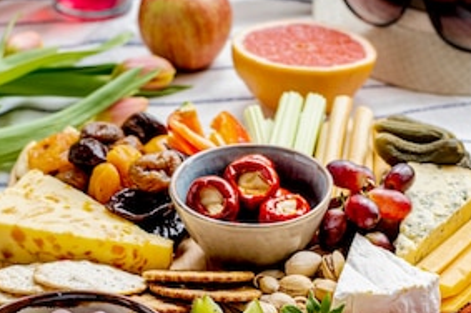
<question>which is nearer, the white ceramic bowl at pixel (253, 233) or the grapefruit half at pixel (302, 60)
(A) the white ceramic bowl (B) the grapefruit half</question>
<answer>A</answer>
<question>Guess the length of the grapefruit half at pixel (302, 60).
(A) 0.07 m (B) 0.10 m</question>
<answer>B</answer>
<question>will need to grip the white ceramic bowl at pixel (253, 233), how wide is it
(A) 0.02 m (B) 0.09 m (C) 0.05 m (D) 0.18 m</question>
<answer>B</answer>
